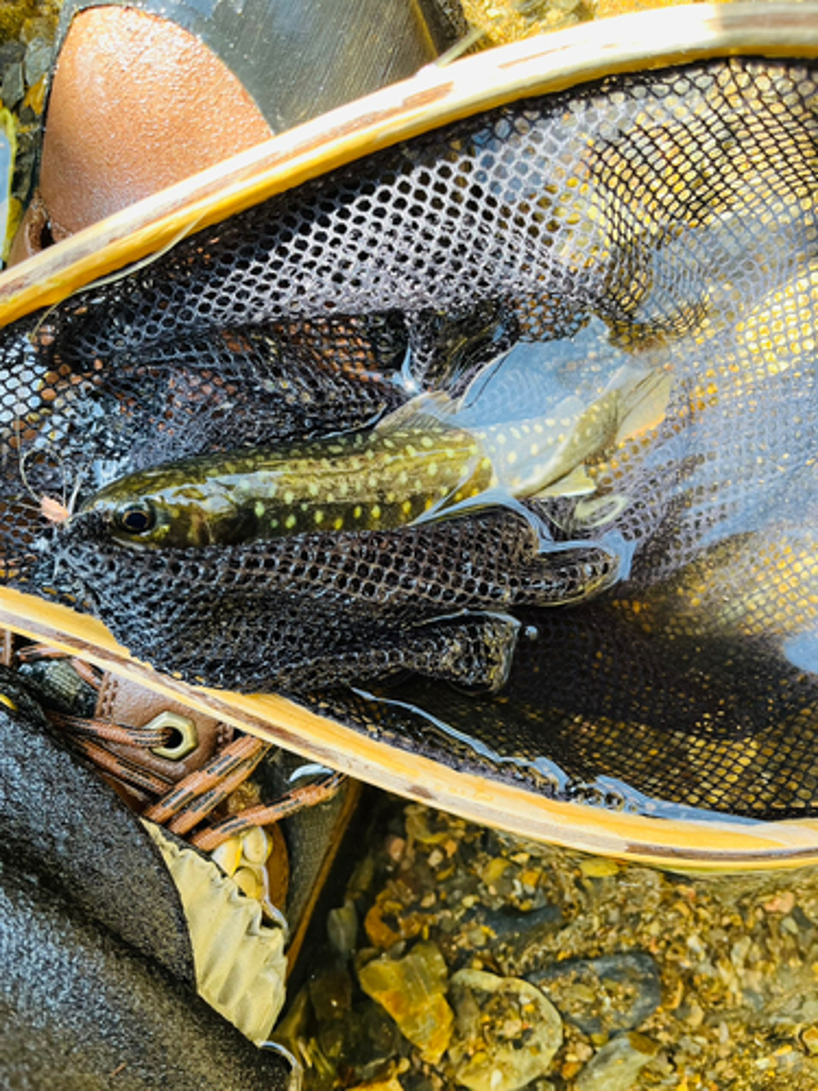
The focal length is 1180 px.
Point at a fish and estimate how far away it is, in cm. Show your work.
Pixel: (376, 470)
Endpoints: (79, 513), (664, 387)
Size in pixels = sqrt((664 - 79)^2 + (513 - 387)^2) = 598 px
Real size ≈ 18.7 cm
Distance from the camera = focal length * real size / size in pixels = 1180 * 18.7 / 598 = 36.9 cm
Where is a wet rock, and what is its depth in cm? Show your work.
Pixel: (603, 991)
Endpoints: (526, 978), (659, 991)
Size in pixels = sqrt((659 - 526)^2 + (991 - 978)^2) = 134 px
Real size ≈ 5.2 cm
Distance from the camera = focal length * real size / size in pixels = 1180 * 5.2 / 134 = 45.8 cm
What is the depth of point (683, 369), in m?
0.42
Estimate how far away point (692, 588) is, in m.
0.42
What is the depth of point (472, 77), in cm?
31.3
